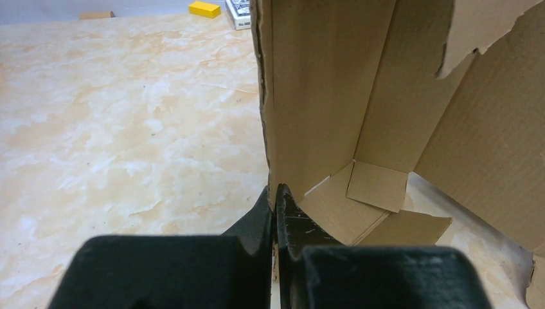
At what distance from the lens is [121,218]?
0.734 ft

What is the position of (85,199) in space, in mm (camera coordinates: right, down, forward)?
(-164, 39, 235)

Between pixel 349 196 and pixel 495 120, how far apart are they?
0.109 m

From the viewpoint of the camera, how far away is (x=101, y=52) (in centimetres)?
39.5

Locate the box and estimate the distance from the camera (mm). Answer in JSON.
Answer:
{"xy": [322, 90], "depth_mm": 153}

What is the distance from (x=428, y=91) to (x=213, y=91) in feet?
0.784

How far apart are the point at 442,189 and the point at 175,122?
261 mm

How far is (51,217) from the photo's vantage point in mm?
223

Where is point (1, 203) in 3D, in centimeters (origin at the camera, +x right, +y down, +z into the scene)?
(-23.2, 4.1, 23.1)

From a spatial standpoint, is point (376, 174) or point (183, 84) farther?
point (183, 84)

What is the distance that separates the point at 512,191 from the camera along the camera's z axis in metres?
0.179

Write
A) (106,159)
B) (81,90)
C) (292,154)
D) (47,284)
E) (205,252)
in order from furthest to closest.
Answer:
(81,90)
(106,159)
(47,284)
(292,154)
(205,252)

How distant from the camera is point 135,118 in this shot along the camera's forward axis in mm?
303

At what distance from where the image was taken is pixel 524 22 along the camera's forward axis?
13.5 cm

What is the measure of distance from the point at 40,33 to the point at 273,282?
1.833ft

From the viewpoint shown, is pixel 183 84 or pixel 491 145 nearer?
pixel 491 145

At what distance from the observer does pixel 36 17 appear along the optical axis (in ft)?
1.552

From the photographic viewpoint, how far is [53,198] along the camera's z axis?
23.5cm
